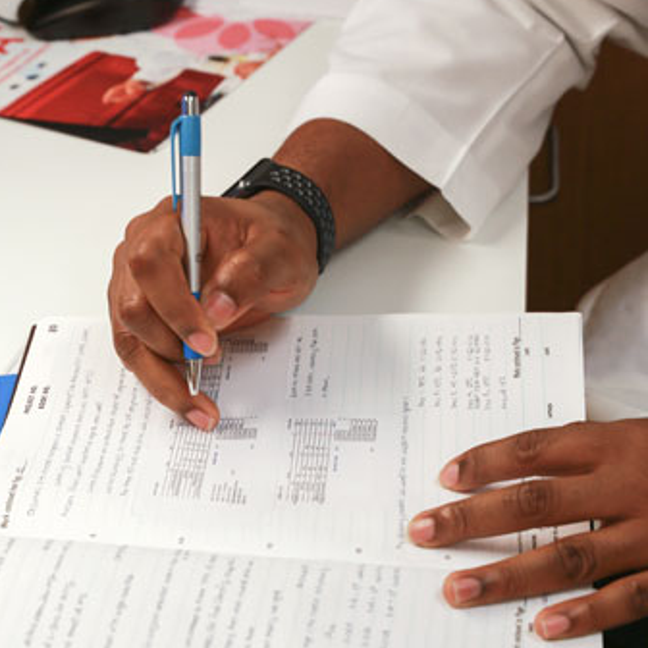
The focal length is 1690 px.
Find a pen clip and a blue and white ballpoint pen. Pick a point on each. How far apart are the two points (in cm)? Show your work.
Pen clip: pixel (172, 161), depth ≈ 78.5 cm
Blue and white ballpoint pen: pixel (189, 203), depth ≈ 73.8 cm
Difference across the image ≈ 3.1 cm
Depth difference = 78.5 - 73.8 = 4.7 cm
Total distance = √(difference across the image² + depth difference²) = √(3.1² + 4.7²) = 5.6 cm
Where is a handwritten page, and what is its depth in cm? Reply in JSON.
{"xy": [276, 436], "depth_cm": 74.7}
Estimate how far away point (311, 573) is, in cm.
68.4
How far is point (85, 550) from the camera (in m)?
0.696
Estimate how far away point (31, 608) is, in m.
0.672
